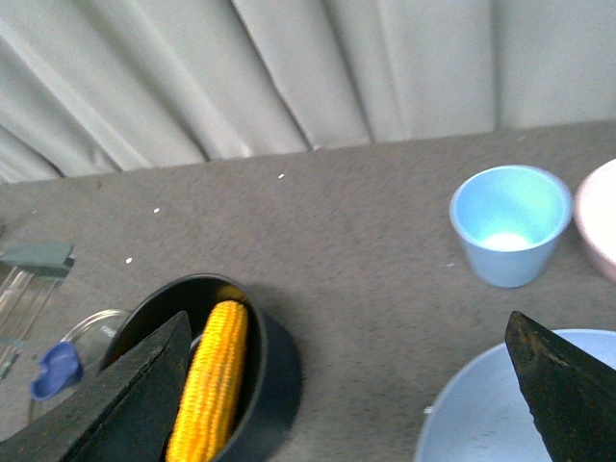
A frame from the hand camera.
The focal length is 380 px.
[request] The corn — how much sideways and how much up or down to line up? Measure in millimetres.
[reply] Left by 93 mm, down by 217 mm
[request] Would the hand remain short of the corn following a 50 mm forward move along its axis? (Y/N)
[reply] Y
